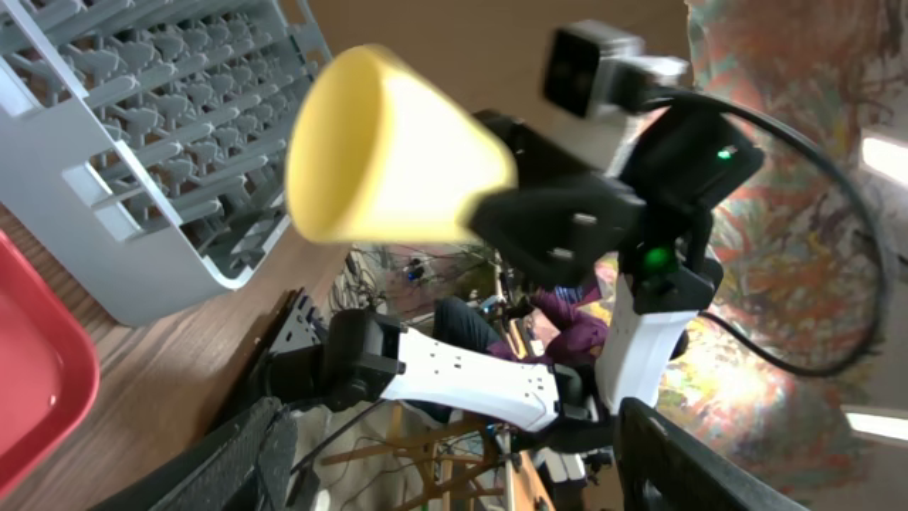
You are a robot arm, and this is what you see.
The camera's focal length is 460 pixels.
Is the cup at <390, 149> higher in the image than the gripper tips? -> Yes.
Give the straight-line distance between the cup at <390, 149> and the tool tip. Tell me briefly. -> The gap from the gripper tips to the cup at <390, 149> is around 9.9cm.
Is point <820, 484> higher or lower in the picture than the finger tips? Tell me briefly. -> In the picture, point <820, 484> appears lower than the finger tips.
